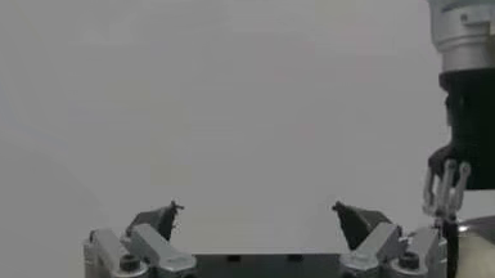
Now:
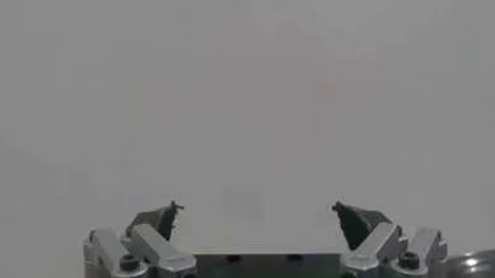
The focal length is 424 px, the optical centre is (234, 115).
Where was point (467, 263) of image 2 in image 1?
[459, 229]
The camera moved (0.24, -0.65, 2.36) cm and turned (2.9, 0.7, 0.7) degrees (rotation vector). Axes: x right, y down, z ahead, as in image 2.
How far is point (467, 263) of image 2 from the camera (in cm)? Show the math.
Same point in image 1: (459, 229)
Lens distortion: small
Without the rotation = (459, 229) rotated by (-2.9, -0.7, -0.7) degrees = (457, 249)
Parallax in y = 249 - 263 = -14 px
Pixels from centre = 249 - 115 = 134 px
Depth = (focal length × move down - pixels from centre × move ahead) / parallax = (424 × (-0.65) - 134 × 2.36) / (-14) = (-275.6 - 316.24) / (-14) = -591.84 / (-14) = 42.3 cm
